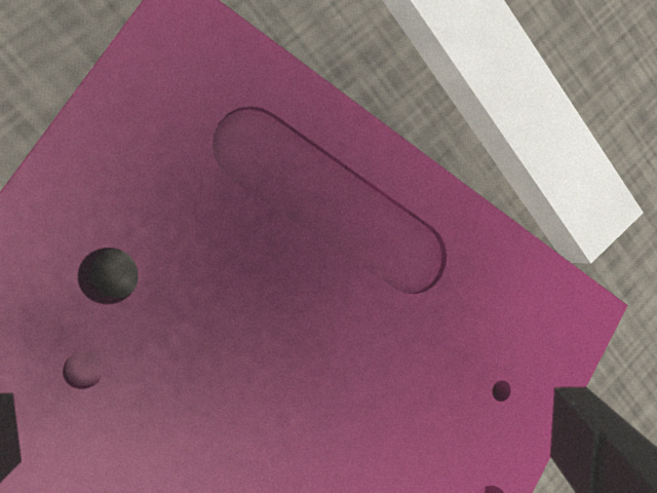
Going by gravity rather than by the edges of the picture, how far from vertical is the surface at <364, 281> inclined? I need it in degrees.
90

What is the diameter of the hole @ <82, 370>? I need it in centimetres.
1.0

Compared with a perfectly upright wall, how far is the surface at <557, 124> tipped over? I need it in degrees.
90

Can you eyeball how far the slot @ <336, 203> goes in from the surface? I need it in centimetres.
0.3

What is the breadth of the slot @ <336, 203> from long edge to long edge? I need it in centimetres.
2.2

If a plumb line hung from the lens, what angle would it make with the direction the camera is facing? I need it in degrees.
15

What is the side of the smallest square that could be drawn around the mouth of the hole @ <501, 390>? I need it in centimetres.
0.7

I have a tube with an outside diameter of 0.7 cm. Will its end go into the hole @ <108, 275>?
yes

